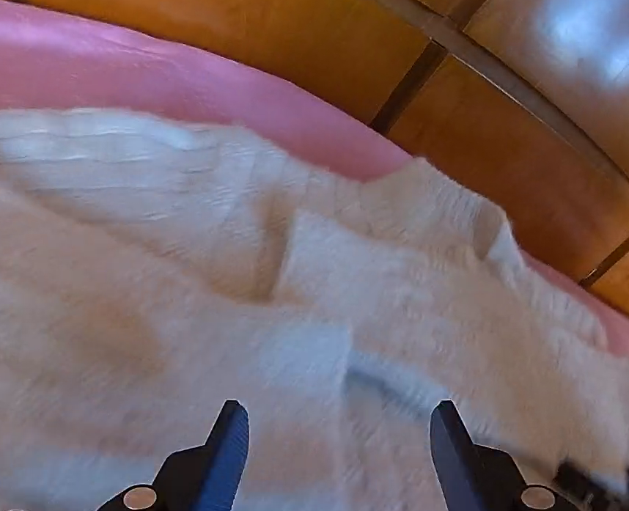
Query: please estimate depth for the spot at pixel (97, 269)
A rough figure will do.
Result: About 17 centimeters.
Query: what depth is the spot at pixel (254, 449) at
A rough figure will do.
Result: I'd say 15 centimeters.
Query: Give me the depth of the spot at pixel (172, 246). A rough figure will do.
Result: Looks like 20 centimeters.
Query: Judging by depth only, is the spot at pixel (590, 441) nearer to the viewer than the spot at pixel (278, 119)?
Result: Yes.
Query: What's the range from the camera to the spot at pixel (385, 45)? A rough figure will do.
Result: Around 39 centimeters.
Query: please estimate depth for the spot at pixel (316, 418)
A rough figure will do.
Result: 17 centimeters from the camera.
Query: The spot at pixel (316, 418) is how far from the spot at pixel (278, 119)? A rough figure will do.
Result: The distance is about 24 centimeters.
